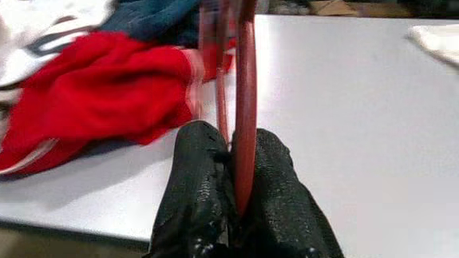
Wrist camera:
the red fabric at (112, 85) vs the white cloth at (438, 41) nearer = The red fabric.
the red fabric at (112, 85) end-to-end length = 18.6cm.
